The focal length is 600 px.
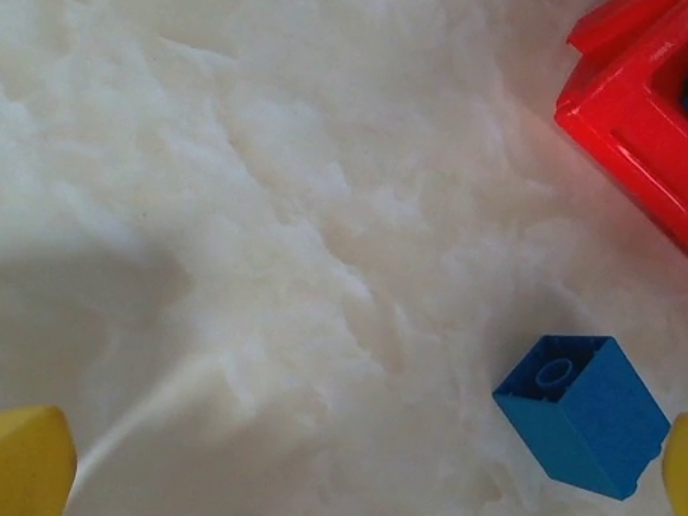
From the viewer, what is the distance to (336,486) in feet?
0.582

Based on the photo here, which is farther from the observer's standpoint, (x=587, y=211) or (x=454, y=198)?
(x=587, y=211)

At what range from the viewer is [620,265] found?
23.3 centimetres

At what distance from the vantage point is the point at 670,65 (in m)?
0.255

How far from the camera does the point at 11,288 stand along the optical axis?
5.90 inches

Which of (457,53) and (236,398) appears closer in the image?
(236,398)

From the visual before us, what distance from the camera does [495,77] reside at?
8.60 inches

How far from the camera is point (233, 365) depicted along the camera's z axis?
0.170 metres

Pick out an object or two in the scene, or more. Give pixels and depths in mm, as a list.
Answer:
- small blue plastic brick [585,412]: 177 mm

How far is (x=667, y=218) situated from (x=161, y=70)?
179 millimetres

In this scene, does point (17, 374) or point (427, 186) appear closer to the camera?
point (17, 374)

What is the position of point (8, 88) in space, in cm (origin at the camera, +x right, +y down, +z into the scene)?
(-8.7, -4.4, 15.4)

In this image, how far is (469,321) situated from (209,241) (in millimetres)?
91

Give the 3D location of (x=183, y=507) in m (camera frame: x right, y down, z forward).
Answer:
(-0.042, 0.065, 0.161)

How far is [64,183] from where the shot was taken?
157mm

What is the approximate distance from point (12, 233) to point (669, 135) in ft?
0.650

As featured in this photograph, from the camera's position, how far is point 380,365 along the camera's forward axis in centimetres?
18.7

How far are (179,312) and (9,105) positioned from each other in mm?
69
